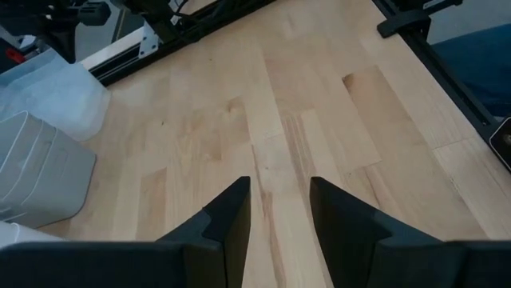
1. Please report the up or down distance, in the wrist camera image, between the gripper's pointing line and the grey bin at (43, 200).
Just 14.7 cm down.
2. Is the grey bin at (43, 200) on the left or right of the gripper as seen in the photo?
Left for the grey bin at (43, 200).
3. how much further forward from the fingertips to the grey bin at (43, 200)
22.8 cm forward.
